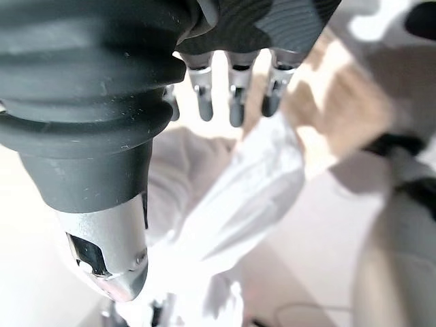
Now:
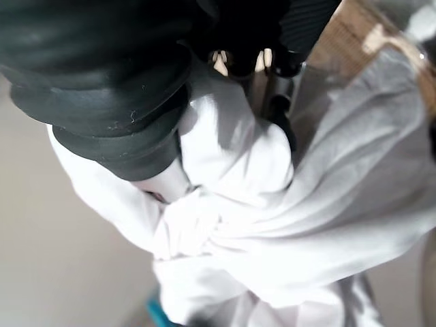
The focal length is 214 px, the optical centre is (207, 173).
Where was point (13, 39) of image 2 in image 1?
on the gripper
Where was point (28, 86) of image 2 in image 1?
on the gripper
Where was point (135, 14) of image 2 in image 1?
on the gripper
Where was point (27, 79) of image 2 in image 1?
on the gripper
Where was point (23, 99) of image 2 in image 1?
on the gripper
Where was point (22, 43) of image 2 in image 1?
on the gripper
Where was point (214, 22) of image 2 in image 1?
on the gripper
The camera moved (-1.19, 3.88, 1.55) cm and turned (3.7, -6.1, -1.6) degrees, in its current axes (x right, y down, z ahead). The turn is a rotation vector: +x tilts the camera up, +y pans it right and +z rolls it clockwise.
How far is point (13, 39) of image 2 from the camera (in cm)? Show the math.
Same point in image 1: it moves with the camera, so can't triangulate
Depth by eye ~ 4.0 cm
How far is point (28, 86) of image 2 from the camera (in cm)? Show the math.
Same point in image 1: it moves with the camera, so can't triangulate
Depth by eye ~ 5.8 cm
